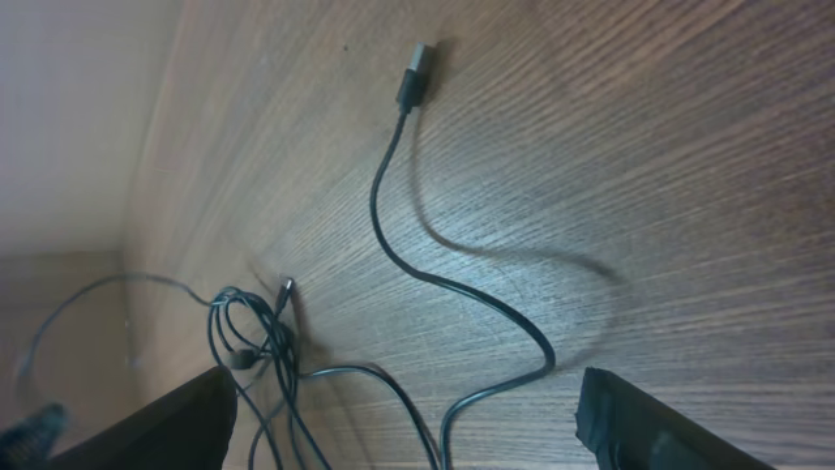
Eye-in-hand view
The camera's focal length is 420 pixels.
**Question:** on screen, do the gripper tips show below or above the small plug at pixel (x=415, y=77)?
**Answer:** below

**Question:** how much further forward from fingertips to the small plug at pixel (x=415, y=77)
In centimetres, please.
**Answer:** 13.9 cm

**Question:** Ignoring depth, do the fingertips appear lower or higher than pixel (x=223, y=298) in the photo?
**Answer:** lower

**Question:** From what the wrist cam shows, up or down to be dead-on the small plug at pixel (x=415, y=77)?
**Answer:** up

